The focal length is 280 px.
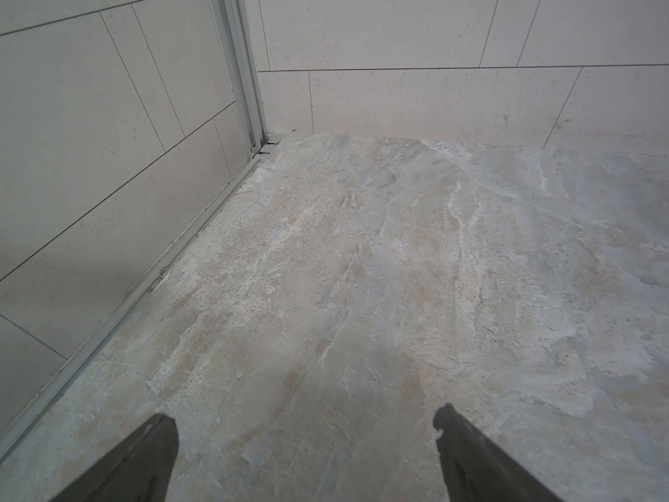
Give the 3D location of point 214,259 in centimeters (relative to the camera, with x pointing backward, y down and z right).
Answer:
(-25.1, 0.7, -11.3)

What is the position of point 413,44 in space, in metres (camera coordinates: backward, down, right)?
(-0.338, -0.219, 0.087)

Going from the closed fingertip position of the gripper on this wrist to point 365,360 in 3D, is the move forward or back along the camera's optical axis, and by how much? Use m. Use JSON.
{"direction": "forward", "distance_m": 0.088}

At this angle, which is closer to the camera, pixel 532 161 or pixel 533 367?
pixel 533 367

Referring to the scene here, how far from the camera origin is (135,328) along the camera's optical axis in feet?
0.668

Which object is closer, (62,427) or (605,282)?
(62,427)

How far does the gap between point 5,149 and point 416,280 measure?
0.309 m

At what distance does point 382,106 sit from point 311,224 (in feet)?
0.674

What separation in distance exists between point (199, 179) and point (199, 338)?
0.742ft

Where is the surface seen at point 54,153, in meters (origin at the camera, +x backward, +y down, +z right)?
(-0.205, -0.073, -0.223)

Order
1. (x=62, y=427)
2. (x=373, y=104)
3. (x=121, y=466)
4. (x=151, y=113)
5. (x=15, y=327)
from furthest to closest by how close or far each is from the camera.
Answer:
(x=373, y=104)
(x=151, y=113)
(x=15, y=327)
(x=62, y=427)
(x=121, y=466)

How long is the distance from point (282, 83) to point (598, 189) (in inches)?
14.86

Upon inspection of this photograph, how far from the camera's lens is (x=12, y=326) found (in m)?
0.190

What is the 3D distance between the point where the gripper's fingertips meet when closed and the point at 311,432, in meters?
0.073

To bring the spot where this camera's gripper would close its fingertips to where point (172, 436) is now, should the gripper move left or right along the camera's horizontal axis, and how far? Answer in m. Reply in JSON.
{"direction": "left", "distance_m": 0.043}

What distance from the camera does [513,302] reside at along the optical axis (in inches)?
8.09

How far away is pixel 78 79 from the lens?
8.45 inches

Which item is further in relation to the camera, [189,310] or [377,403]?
[189,310]

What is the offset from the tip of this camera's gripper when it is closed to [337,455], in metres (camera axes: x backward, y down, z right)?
(-0.053, 0.047, 0.010)

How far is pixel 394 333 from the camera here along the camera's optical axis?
0.192m

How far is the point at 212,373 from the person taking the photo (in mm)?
177

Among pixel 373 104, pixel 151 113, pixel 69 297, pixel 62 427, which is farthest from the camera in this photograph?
pixel 373 104

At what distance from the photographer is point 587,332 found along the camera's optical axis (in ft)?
0.620

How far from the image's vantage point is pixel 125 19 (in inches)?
9.58

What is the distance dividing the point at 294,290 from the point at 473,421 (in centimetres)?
13.7

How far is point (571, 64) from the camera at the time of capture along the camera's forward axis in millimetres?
316

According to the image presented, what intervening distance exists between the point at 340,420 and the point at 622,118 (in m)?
0.406
